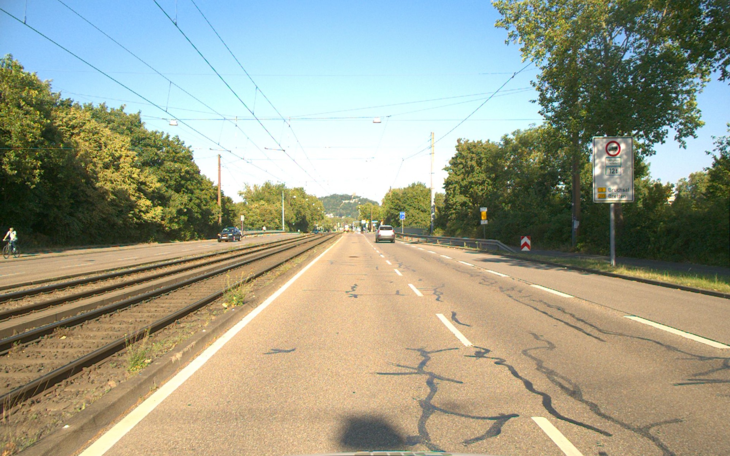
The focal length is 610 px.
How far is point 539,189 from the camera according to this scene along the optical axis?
48837 mm

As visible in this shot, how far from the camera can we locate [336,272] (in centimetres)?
2045

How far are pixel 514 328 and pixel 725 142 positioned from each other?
98.5ft

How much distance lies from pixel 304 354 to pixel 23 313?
21.5 ft

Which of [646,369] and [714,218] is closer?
[646,369]

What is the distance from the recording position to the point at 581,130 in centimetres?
2672

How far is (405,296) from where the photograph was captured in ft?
44.9

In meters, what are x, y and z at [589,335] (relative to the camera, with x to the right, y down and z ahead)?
(3.17, 1.54, 8.92)

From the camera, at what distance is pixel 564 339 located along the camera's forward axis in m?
8.51

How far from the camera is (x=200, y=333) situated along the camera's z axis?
8.09 m

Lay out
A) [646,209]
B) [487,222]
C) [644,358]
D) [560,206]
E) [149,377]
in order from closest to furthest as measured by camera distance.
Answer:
[149,377] < [644,358] < [646,209] < [560,206] < [487,222]

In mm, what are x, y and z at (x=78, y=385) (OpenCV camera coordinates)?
(-2903, 1526, 6096)

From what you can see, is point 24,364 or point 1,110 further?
point 1,110

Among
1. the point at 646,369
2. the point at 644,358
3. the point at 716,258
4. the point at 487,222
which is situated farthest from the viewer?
the point at 487,222

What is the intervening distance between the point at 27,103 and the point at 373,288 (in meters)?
31.1

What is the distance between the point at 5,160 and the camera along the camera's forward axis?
117 feet

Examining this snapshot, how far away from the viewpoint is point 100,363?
22.9ft

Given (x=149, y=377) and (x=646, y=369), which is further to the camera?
(x=646, y=369)

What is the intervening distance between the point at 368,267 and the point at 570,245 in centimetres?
1767

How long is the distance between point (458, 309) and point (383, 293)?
3072 mm

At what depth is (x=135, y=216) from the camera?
59.6 meters

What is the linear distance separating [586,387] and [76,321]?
7747 mm

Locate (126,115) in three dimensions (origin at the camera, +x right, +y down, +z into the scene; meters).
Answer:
(-28.18, -11.93, 70.65)
